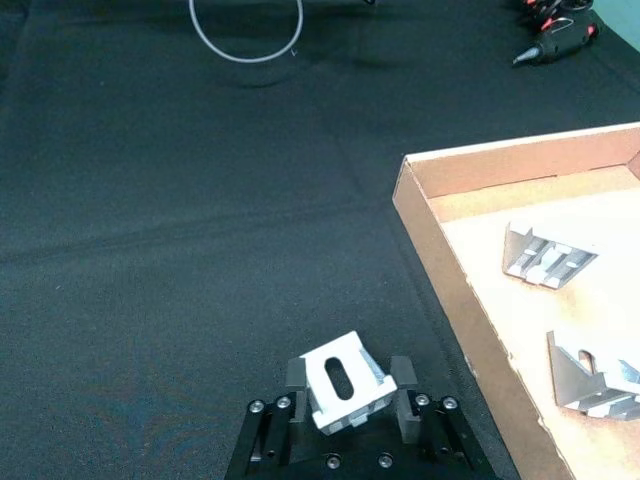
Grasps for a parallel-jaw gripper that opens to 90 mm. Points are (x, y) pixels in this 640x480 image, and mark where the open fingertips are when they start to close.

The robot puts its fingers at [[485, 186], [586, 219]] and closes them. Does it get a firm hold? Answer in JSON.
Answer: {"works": false, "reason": "misses"}

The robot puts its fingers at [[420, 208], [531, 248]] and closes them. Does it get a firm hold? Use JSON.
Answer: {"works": false, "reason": "finger_hits_object"}

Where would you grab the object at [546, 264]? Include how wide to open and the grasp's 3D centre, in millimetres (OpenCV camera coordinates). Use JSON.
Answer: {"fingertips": [[486, 251], [585, 276]], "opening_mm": 57, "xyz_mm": [127, 14, 229]}

